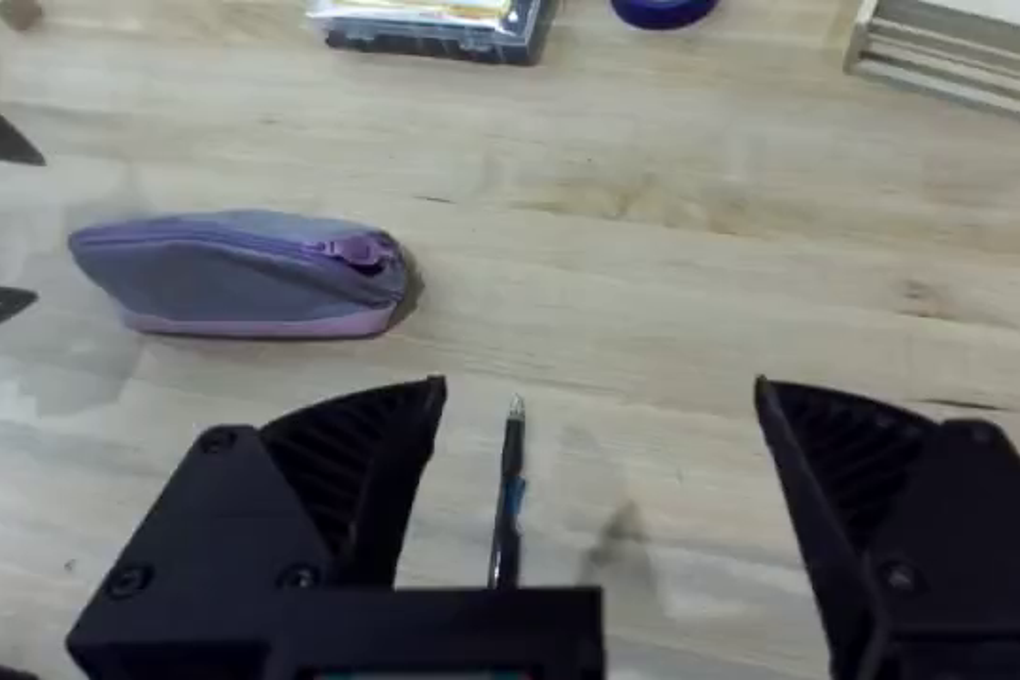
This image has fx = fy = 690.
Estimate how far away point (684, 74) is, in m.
0.57
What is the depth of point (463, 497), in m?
0.46
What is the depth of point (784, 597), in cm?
41.9
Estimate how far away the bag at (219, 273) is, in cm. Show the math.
Physical span ≈ 21.5 cm
Edge pixels: (85, 273), (408, 273)
Span in the image = 408 - 85 = 323 px
Distance from the camera = focal length * physical span / span in the image = 690 * 21.5 / 323 = 45.9 cm
